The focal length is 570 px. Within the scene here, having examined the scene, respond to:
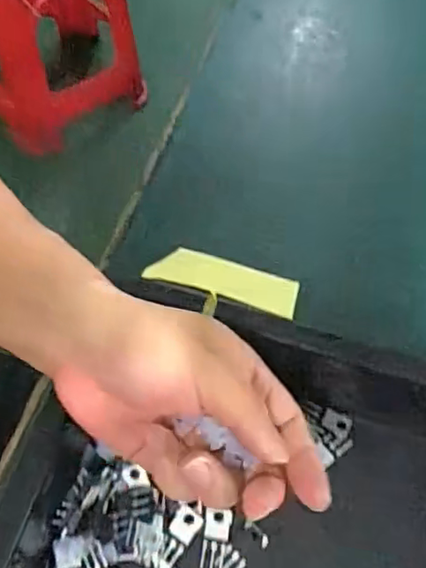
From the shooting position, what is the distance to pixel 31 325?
277 millimetres

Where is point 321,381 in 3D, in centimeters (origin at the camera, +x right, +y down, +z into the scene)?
(6.6, 6.0, 36.4)

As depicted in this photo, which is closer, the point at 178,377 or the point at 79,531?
the point at 178,377

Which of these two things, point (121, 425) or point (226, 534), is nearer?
point (121, 425)

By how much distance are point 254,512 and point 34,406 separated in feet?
0.56

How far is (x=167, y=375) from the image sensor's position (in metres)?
0.27

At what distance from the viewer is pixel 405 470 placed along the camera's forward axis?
0.37 metres

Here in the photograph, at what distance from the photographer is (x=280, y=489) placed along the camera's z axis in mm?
274

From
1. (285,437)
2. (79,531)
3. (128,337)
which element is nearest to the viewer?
(128,337)

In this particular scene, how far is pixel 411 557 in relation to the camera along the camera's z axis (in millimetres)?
348

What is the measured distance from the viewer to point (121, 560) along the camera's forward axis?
1.088ft

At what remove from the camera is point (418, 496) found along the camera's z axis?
1.197ft

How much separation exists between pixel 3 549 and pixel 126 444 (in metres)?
0.12

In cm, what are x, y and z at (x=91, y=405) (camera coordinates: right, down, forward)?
(-6.0, 6.0, 27.9)

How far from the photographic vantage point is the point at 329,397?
38.3 cm

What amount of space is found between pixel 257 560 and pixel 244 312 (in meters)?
0.14

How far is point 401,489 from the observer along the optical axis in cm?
36.6

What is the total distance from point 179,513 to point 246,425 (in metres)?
0.10

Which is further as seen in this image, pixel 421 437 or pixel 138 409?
pixel 421 437

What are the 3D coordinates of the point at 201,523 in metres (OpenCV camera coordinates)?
(-0.008, 0.142, 0.343)

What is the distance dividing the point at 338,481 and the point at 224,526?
3.02 inches

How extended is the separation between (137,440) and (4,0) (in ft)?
3.76

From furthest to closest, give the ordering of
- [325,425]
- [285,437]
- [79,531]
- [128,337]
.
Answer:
[325,425] > [79,531] > [285,437] > [128,337]
